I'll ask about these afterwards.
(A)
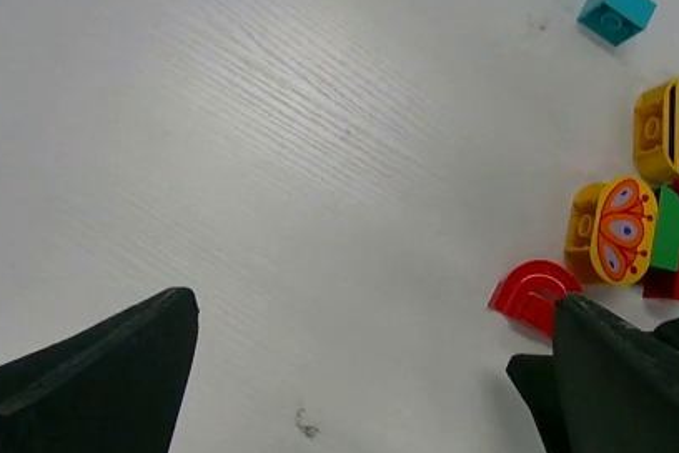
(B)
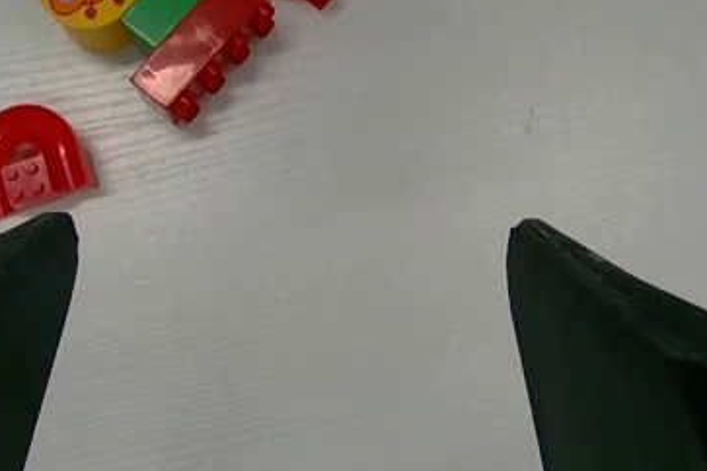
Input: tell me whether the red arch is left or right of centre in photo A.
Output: right
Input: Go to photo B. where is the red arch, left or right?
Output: left
